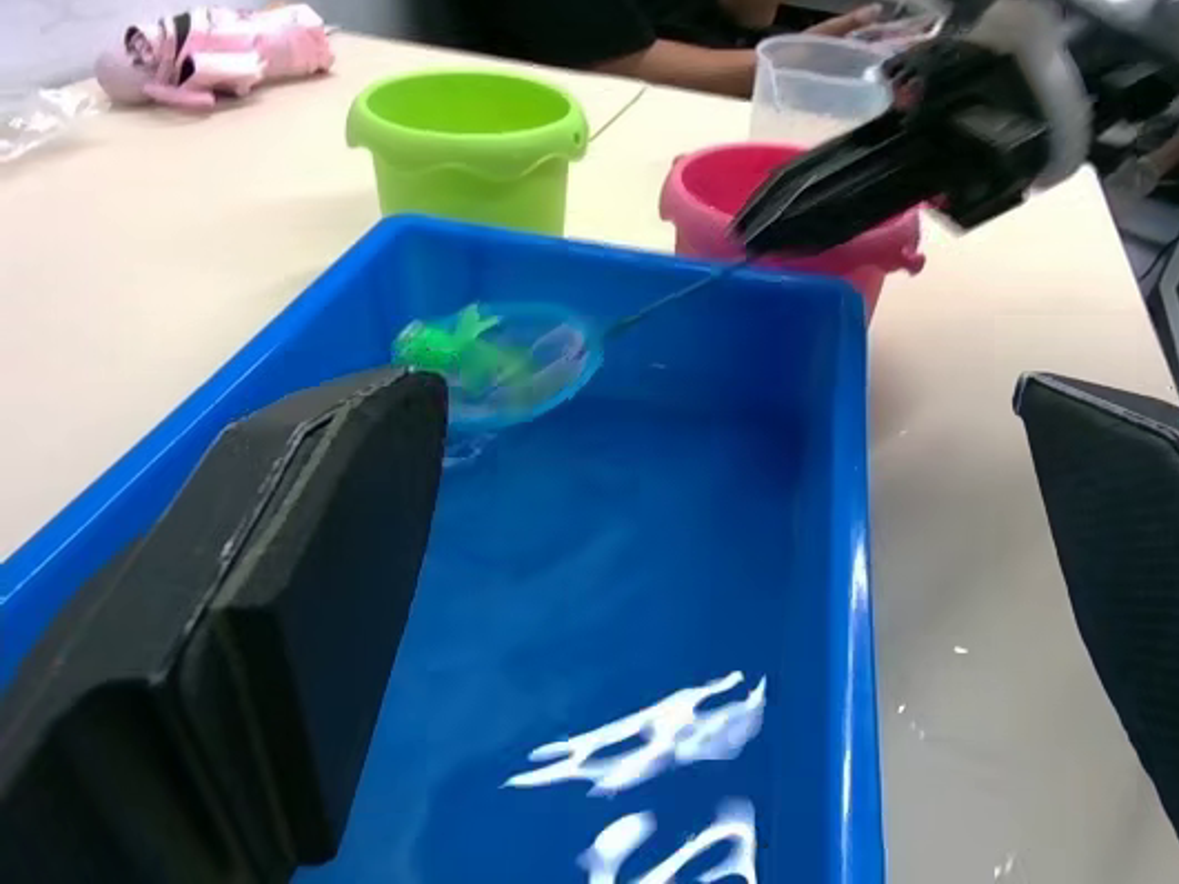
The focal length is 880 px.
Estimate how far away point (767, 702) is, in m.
0.25
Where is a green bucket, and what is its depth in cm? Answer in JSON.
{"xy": [467, 145], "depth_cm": 38.3}
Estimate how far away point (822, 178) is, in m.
0.31
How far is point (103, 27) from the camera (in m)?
0.68
